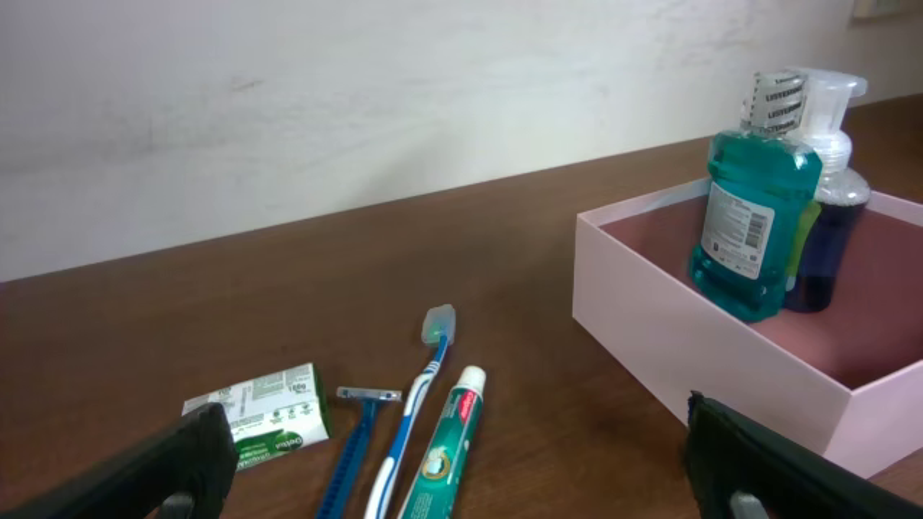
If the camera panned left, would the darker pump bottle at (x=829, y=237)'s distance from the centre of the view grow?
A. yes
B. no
A
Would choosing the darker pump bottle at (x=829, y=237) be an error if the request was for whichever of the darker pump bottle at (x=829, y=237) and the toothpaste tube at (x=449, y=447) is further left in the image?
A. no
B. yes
B
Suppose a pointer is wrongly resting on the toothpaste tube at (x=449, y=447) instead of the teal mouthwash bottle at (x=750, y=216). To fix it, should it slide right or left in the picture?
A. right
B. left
A
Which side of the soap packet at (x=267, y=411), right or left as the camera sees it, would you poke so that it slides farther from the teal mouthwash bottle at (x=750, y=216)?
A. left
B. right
B
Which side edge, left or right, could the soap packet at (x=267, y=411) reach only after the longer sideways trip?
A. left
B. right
B
